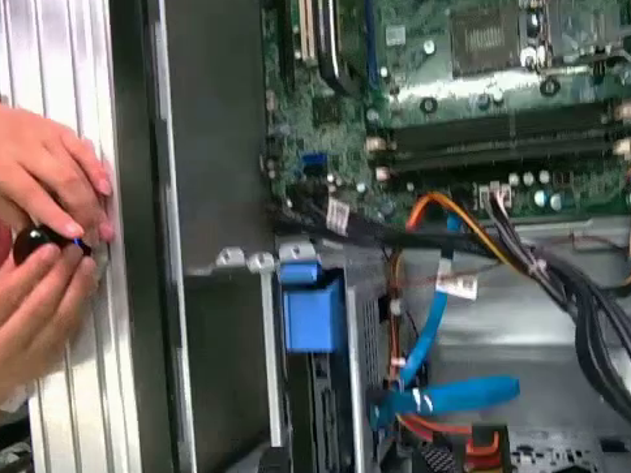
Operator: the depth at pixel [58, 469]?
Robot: about 49.2 centimeters
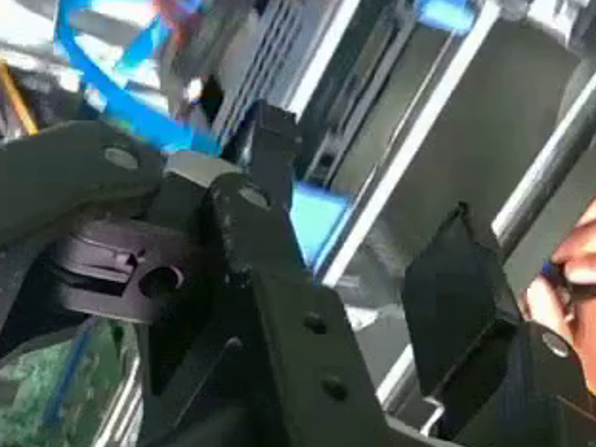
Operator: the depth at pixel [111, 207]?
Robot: about 10.2 centimeters
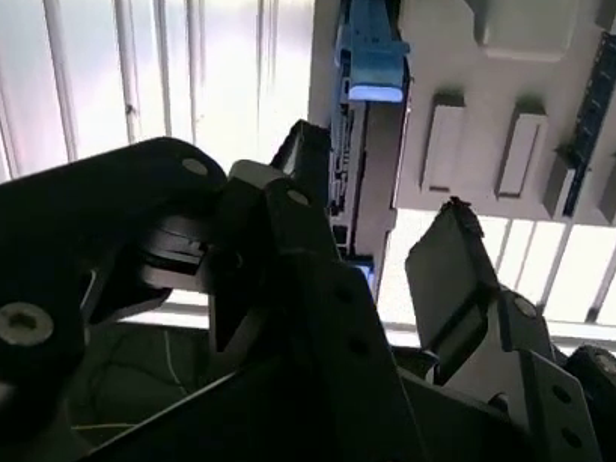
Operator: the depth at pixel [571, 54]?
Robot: about 31.7 centimeters
